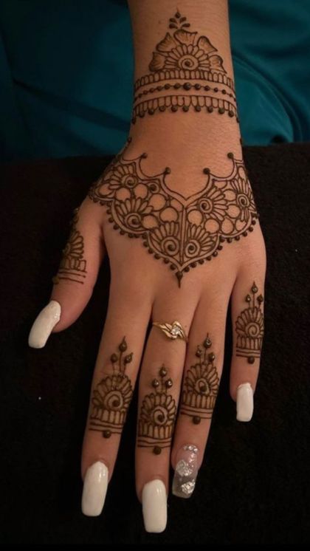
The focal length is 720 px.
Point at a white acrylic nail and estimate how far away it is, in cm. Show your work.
Location: (94, 489)
Edges: (90, 515), (100, 461)
Apparent span = sqrt((100 - 90)^2 + (515 - 461)^2) = 55 px
Physical span: about 2.4 cm
Depth = focal length * physical span / apparent span = 720 * 2.4 / 55 = 31.4 cm
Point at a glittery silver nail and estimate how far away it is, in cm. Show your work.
Location: (185, 471)
Edges: (181, 496), (190, 444)
Apparent span = sqrt((190 - 181)^2 + (496 - 444)^2) = 53 px
Physical span: about 2.3 cm
Depth = focal length * physical span / apparent span = 720 * 2.3 / 53 = 31.2 cm
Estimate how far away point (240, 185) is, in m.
0.36
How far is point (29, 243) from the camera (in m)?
0.36
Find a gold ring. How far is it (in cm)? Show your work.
Location: (172, 330)
Edges: (153, 322), (187, 336)
Apparent span = sqrt((187 - 153)^2 + (336 - 322)^2) = 37 px
Physical span: about 1.7 cm
Depth = focal length * physical span / apparent span = 720 * 1.7 / 37 = 33.1 cm
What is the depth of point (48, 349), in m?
0.33
